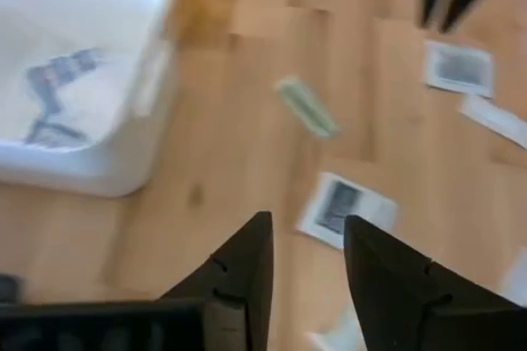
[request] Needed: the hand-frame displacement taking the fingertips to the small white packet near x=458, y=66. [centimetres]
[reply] 14.7 cm to the right, 2.9 cm up and 23.5 cm forward from the fingertips.
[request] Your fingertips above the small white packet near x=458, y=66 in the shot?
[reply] No.
